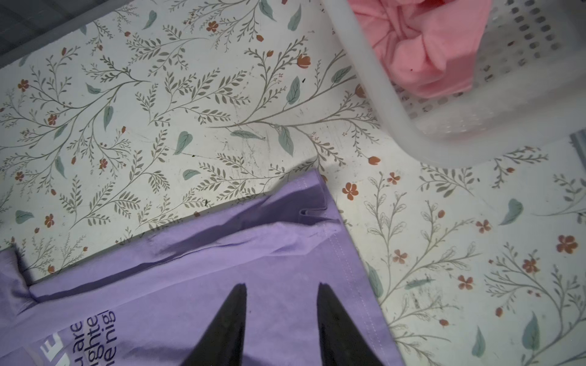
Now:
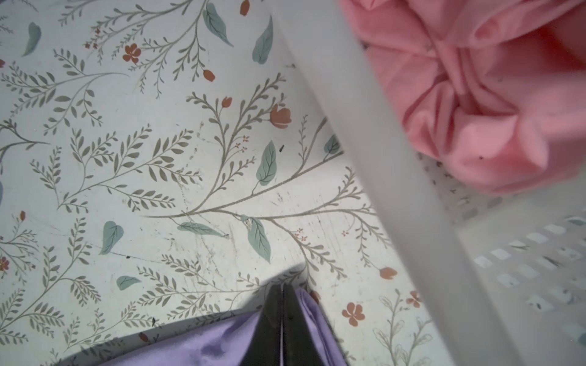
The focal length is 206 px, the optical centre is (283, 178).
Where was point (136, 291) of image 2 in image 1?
[196, 180]
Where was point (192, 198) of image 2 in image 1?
[242, 114]
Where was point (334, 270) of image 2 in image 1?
[337, 160]
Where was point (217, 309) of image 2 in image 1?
[253, 191]
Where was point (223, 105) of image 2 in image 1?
[267, 55]
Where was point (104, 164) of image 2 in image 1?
[185, 93]
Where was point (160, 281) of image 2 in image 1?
[214, 172]
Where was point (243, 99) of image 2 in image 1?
[280, 51]
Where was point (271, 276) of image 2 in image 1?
[293, 165]
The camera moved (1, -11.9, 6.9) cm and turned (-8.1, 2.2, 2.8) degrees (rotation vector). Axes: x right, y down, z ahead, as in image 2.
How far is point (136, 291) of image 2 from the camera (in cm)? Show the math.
Match in image 1: (196, 180)
Lens distortion: small, but non-square pixels can throw off triangulation
Depth ≈ 17.8 cm
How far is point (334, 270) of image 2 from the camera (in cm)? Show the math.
Match in image 1: (337, 160)
Lens distortion: small
Corrected for the turn = (337, 160) rotated by (8.1, -2.2, -2.8) degrees = (328, 128)
Parallax in y = 128 − 270 = -142 px
Pixels from centre = 128 − 178 = -50 px
Depth = (focal length × move down − pixels from centre × move ahead) / parallax = (206 × (-11.9) − (-50) × 6.9) / (-142) = (-2451.4 − (-345)) / (-142) = -2106.4 / (-142) = 14.8 cm
